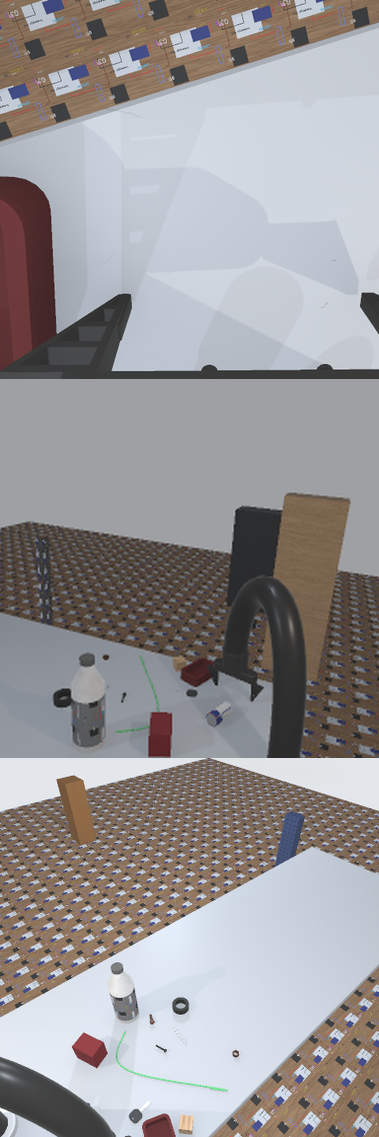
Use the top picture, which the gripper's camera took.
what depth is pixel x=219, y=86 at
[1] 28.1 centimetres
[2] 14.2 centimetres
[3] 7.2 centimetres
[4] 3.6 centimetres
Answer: [2]
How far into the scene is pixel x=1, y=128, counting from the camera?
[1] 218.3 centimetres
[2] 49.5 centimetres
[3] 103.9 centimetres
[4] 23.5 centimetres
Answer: [3]
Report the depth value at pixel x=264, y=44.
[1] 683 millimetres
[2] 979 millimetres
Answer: [2]
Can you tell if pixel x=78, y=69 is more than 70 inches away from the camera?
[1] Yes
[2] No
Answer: [2]
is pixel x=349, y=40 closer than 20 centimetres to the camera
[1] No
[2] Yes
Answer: [2]
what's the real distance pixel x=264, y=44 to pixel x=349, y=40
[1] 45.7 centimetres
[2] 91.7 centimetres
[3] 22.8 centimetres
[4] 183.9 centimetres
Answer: [2]
